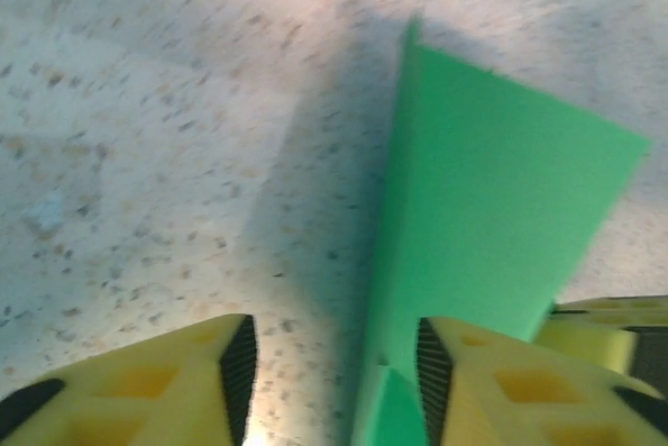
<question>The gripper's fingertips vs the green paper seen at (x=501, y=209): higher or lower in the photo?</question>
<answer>Lower</answer>
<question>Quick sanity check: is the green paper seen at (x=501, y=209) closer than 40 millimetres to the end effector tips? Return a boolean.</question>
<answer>False</answer>
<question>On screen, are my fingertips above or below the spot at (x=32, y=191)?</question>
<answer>Below</answer>
